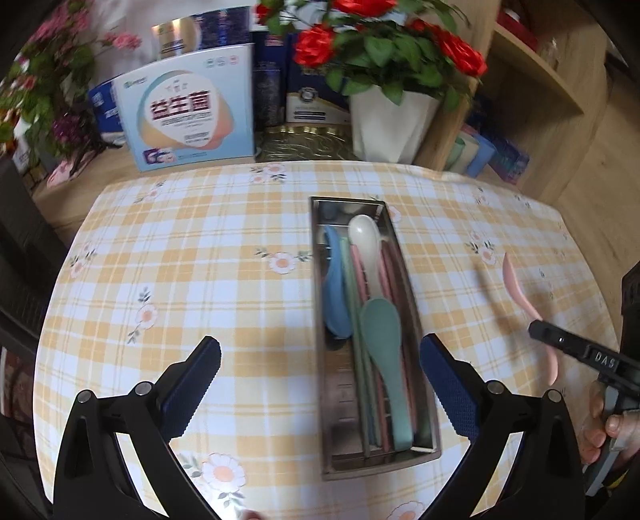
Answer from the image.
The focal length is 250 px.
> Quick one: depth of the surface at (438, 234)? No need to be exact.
Estimated at 0.33m.
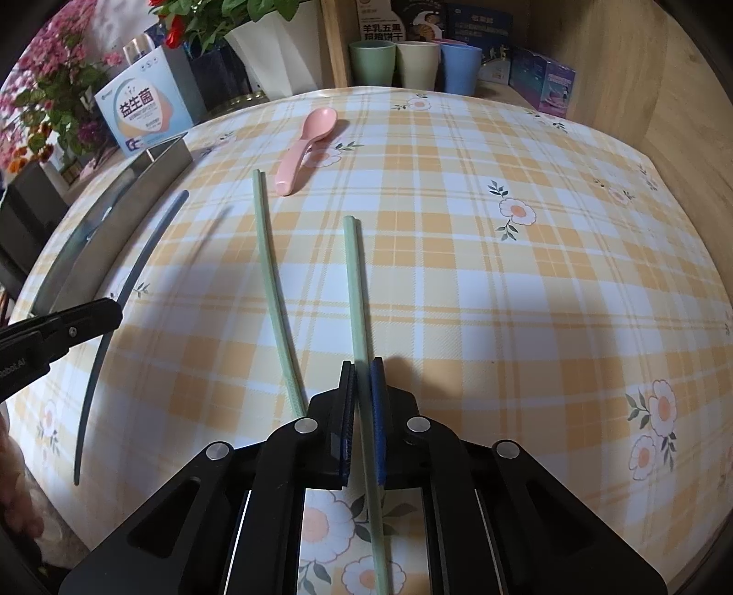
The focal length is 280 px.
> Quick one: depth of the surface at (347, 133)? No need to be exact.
Estimated at 0.26m.
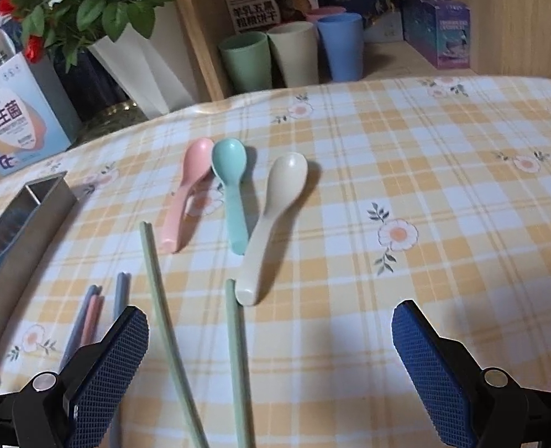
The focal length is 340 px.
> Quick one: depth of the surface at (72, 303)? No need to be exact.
Estimated at 0.26m.
